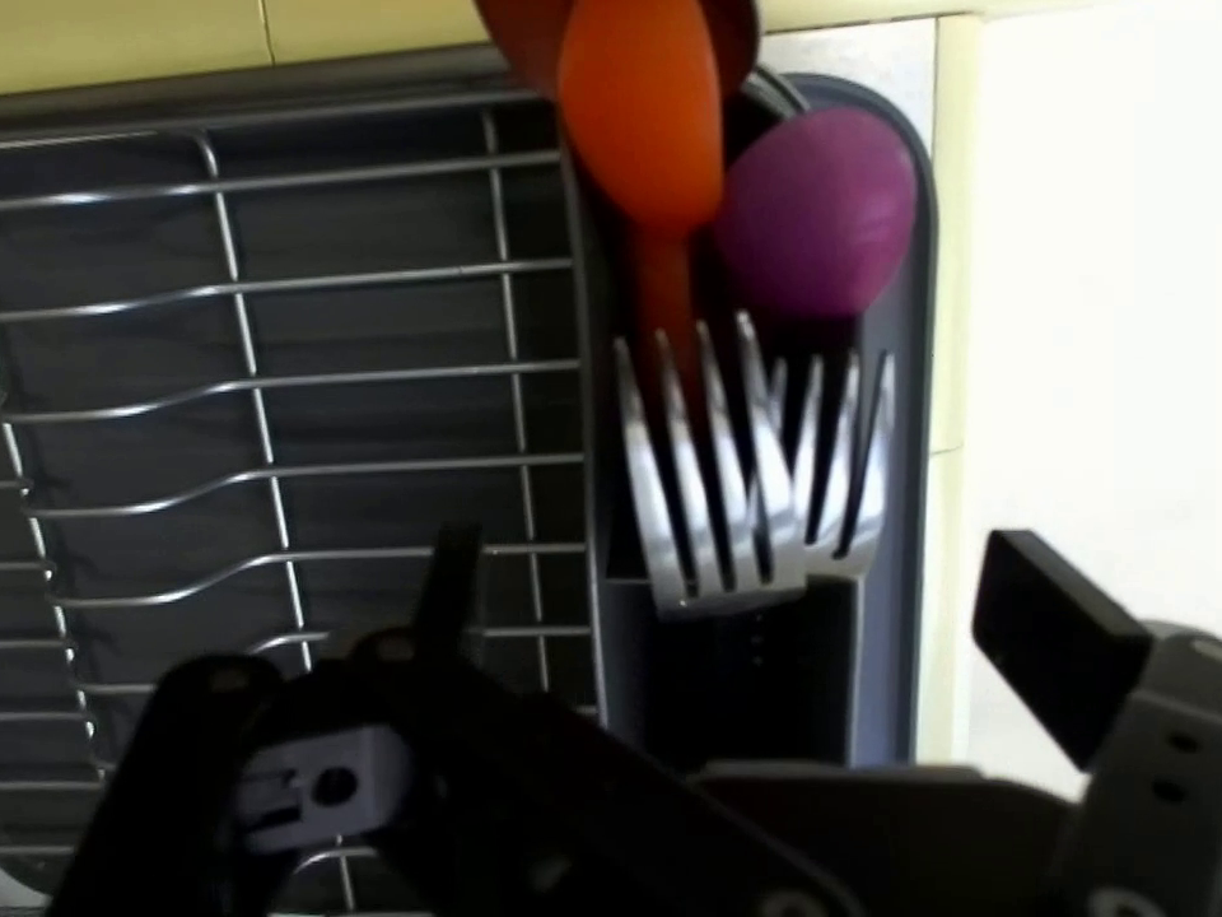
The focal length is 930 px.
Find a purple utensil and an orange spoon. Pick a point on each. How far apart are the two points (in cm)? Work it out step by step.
Purple utensil: pixel (816, 210), depth ~ 15.0 cm
Orange spoon: pixel (644, 121), depth ~ 14.8 cm
Gap in the image plane ~ 3.1 cm
Depth gap = 15.0 - 14.8 = 0.2 cm
Distance = sqrt(gap in the image plane**2 + depth gap**2) = sqrt(3.1**2 + 0.2**2) = 3.1 cm
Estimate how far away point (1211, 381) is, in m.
0.327
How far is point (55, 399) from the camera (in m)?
0.318
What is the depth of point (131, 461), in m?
0.321
